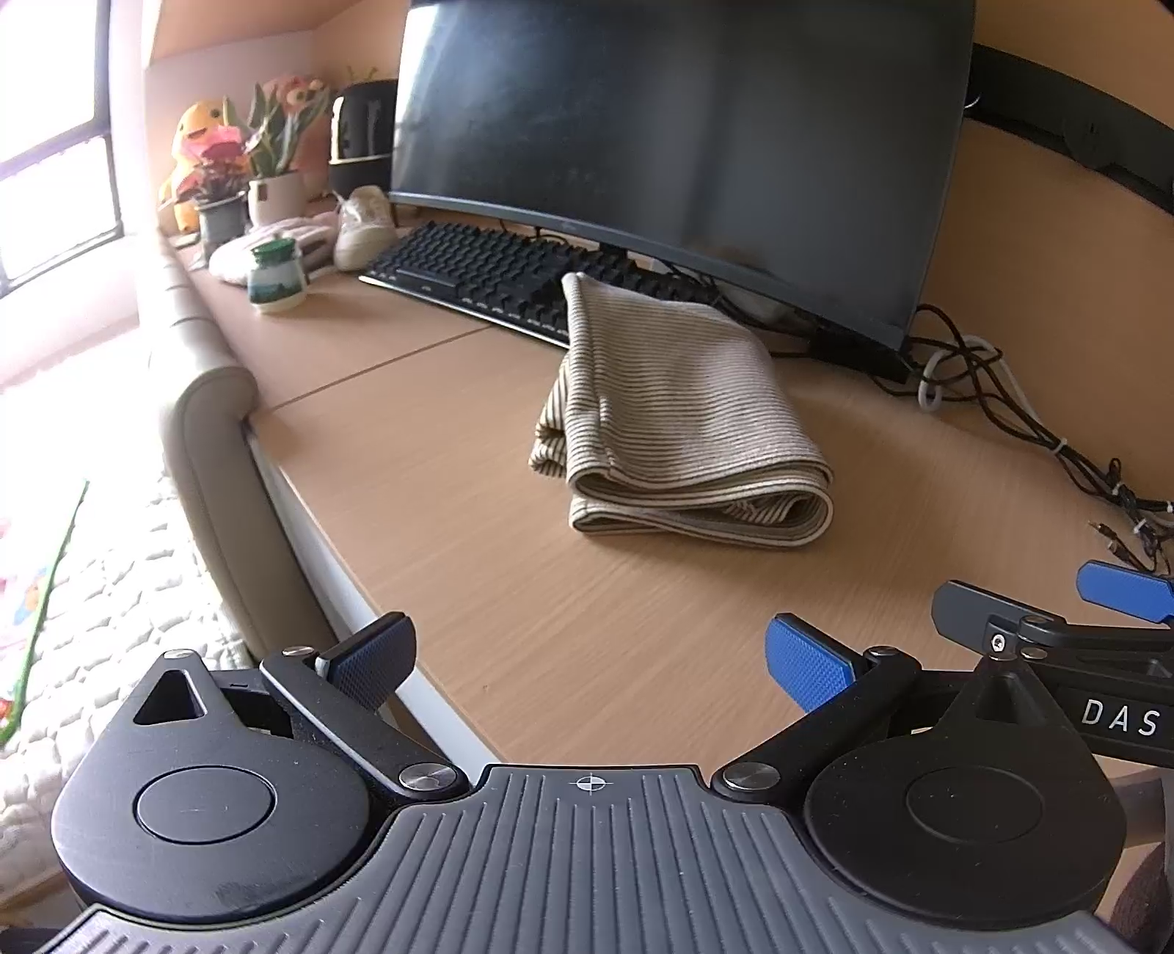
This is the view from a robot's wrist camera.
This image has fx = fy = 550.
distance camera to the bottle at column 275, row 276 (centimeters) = 54
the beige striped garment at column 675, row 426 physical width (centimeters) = 16
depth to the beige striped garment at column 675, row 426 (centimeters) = 32
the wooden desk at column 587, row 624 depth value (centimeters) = 27
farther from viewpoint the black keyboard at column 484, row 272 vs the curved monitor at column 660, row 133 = black keyboard
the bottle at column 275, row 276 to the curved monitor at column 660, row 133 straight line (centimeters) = 46
